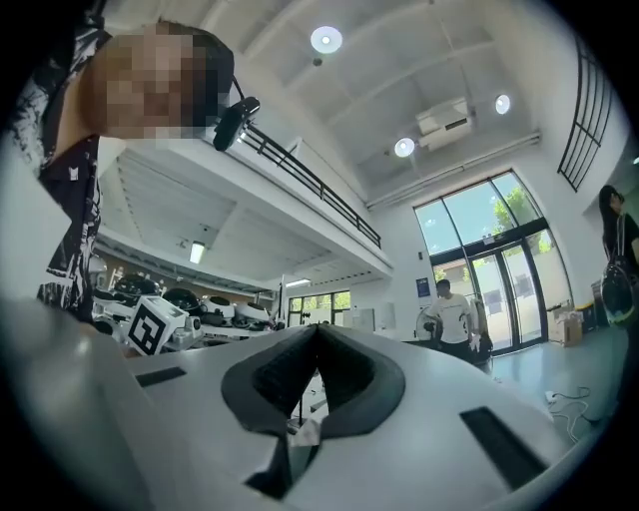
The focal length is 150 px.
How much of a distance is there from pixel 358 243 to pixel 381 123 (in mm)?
3707

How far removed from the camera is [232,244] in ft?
9.921

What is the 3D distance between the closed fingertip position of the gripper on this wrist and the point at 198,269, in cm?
134.6

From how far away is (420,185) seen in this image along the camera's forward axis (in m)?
3.983

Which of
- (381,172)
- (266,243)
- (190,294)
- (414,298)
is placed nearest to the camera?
(190,294)

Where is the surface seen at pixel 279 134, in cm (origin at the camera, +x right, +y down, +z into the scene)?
(-105.1, -311.2, 330.4)

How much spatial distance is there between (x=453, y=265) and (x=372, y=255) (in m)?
2.383

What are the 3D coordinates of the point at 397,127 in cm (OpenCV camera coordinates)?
(231.8, -370.6, 339.8)

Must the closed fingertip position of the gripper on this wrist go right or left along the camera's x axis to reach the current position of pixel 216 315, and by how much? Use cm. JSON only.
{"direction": "left", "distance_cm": 75.8}

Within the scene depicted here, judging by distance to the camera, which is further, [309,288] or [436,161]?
[309,288]

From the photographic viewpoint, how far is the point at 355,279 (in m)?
4.957

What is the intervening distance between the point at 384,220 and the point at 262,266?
14.087 ft

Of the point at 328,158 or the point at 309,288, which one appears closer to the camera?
the point at 328,158

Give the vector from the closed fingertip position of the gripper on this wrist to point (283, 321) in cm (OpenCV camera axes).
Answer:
(-34.1, 61.4, 125.6)

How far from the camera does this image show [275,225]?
2480mm

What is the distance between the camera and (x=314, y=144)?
3.593 m

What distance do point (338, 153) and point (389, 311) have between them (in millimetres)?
4947

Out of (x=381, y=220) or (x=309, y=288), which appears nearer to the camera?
(x=381, y=220)

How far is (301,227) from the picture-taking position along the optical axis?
2.038 m

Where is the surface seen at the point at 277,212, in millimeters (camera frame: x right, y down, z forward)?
(-513, -497, 1774)

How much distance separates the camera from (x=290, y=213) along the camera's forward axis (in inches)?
71.81

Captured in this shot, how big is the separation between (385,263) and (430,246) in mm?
1541

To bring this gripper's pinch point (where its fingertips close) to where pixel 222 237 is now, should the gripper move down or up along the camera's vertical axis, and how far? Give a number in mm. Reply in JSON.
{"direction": "up", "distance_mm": 323}

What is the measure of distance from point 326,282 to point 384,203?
11.902 ft

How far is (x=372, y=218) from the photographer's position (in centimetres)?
532.9

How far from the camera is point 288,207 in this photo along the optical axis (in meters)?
1.822

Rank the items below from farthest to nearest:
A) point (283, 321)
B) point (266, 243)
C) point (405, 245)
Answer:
point (405, 245), point (266, 243), point (283, 321)
